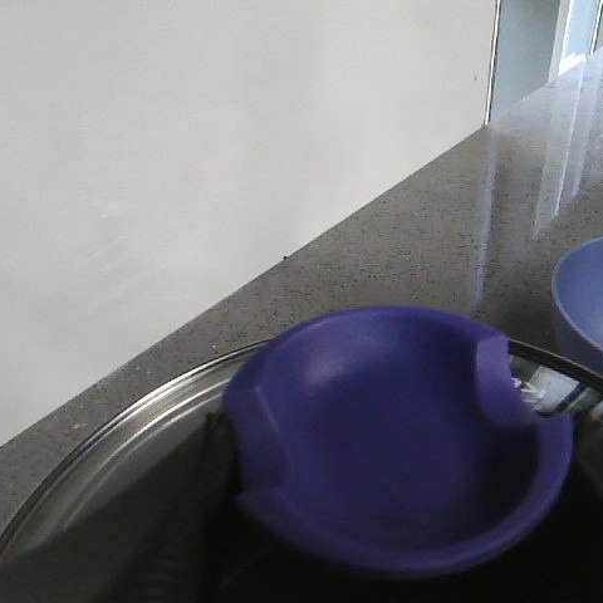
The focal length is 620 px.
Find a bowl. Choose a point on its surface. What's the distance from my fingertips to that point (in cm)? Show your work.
Where the fingertips would meet: pixel (388, 452), depth ≈ 11.6 cm
Bowl: pixel (396, 457), depth ≈ 10.0 cm
Forward = object depth - fingertip depth = 10.0 - 11.6 = -1.6 cm
Right of the fingertips ≈ 0.1 cm
Down from the fingertips ≈ -0.4 cm
Total distance = sqrt(forward^2 + right^2 + down^2) = sqrt((-1.6)^2 + 0.1^2 + (-0.4)^2) = 1.7 cm
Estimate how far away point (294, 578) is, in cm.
9.0
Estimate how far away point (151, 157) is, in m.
0.37
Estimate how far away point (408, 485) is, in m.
0.10
